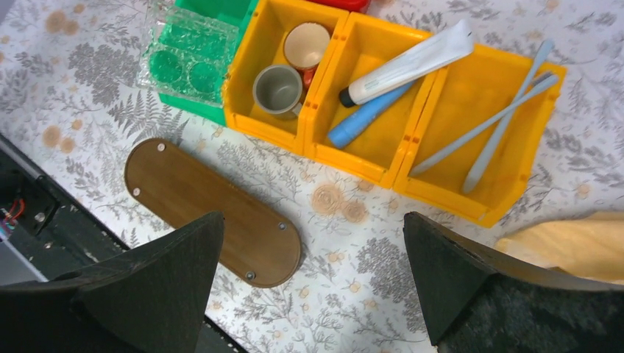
Q1. Say the depth of pixel (497,19). Don't use digits.
A1. forty-two centimetres

Q2. How far is pixel (121,193) to pixel (346,186)? Don't use digits.
A2. thirty-six centimetres

Q3. how far pixel (518,193) from pixel (274,181)
Don't use digits.
A3. thirty centimetres

Q4. Estimate, in the real 3D scene, the distance from pixel (133,239) to pixel (553,282). Don't use digits.
A4. fifty-four centimetres

